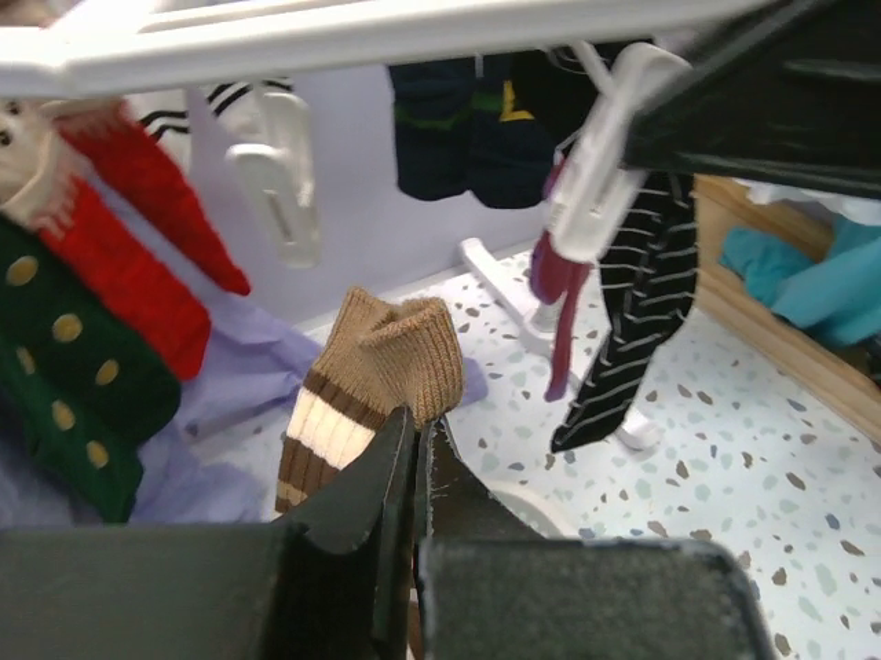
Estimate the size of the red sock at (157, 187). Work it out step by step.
Real size ~ 19.2 cm
Edges: (87, 111), (250, 288)
Size in pixels = sqrt((250 - 87)**2 + (288 - 111)**2) = 241 px
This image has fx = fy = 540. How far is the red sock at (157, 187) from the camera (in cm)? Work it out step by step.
Depth = focal length * real size / size in pixels = 540 * 19.2 / 241 = 43.0 cm
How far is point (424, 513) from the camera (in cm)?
8.0
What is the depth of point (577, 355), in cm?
64.7
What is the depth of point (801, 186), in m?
0.127
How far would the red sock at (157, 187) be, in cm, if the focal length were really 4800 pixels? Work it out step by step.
Depth = focal length * real size / size in pixels = 4800 * 19.2 / 241 = 382.4 cm
